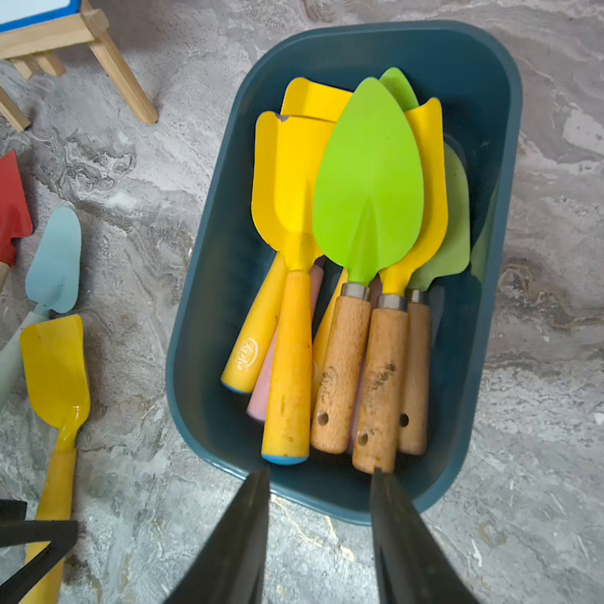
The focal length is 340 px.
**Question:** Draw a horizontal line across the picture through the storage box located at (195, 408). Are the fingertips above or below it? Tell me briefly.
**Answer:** The fingertips appear below the storage box located at (195, 408) in the picture.

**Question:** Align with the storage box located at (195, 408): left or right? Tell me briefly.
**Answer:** Left for the storage box located at (195, 408).

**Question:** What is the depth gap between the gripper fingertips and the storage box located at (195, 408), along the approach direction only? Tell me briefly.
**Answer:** 0.086 m ahead.

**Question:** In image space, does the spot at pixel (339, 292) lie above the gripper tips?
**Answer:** Yes.

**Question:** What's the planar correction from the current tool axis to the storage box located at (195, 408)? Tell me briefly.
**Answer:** You'd move 0.076 m left and 0.055 m down.

